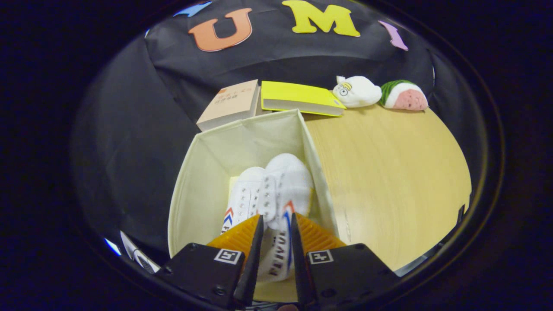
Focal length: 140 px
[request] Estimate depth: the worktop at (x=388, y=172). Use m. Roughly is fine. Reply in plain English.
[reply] Roughly 0.26 m from the viewpoint.
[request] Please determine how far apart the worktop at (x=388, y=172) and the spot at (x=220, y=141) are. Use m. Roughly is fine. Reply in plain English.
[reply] The distance is about 0.37 m.
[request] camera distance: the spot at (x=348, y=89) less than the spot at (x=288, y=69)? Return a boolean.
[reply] True
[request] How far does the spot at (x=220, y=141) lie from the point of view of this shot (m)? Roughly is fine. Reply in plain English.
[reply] Roughly 0.22 m from the viewpoint.
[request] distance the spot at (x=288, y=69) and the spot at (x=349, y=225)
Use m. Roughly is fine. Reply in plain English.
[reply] Approximately 0.70 m.
